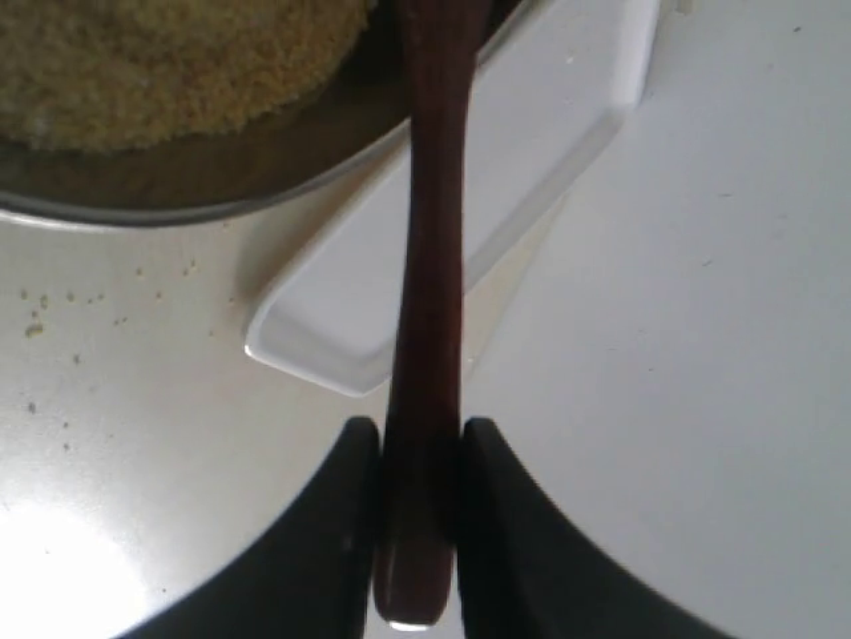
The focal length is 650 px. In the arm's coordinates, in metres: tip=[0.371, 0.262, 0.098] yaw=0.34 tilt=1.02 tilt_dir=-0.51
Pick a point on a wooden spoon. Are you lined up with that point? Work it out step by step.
Wooden spoon: pixel (442, 29)
Going straight down, the gripper lands at: (87, 146)
Gap right in the image ≈ 0.042 m
Gap up in the image ≈ 0.050 m
Image right, in the arm's axes = (cos(yaw), sin(yaw)) = (cos(0.34), sin(0.34)) = (0.943, 0.333)
Image up, in the arm's axes = (-sin(yaw), cos(yaw)) = (-0.333, 0.943)
Move = gap right × image right + gap up × image up = 0.042 × (0.943, 0.333) + 0.050 × (-0.333, 0.943) = (0.023, 0.061) m
Target = tip + move = (0.371, 0.262) + (0.023, 0.061) = (0.394, 0.323) m
Distance to move = √(0.023² + 0.061²) = 0.065 m
Lined up (within 0.02 m)? 0.065 ≥ 0.02, so no
